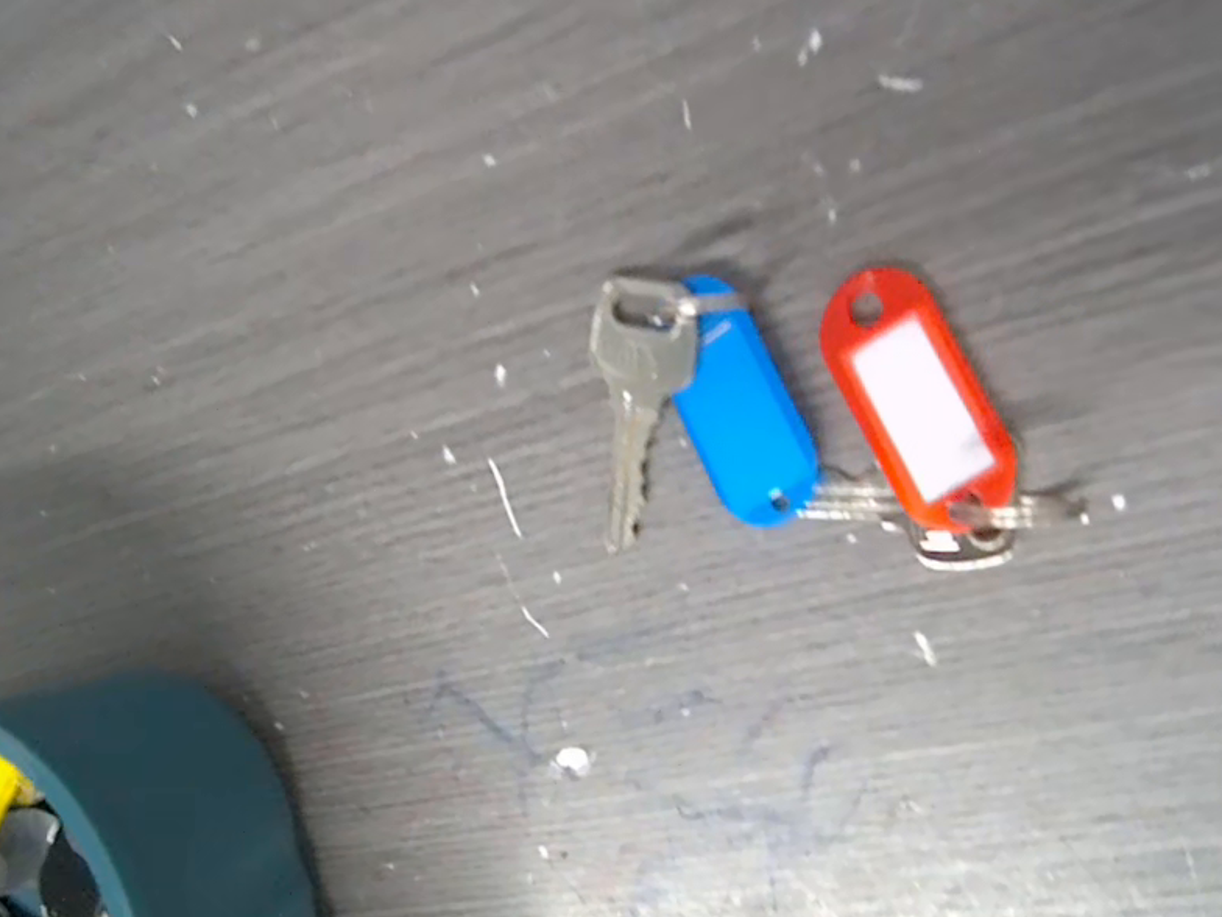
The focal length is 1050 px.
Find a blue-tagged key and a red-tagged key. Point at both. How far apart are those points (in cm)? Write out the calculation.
Blue-tagged key: at (741, 414), depth ≈ 20.5 cm
Red-tagged key: at (886, 342), depth ≈ 19.5 cm
Gap in the image plane ≈ 2.8 cm
Depth gap = 20.5 − 19.5 = 1.0 cm
Distance = √(gap in the image plane² + depth gap²) = √(2.8² + 1.0²) = 3.0 cm
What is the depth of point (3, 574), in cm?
29.9
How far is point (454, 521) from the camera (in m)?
0.24
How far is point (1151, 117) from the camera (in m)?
0.18
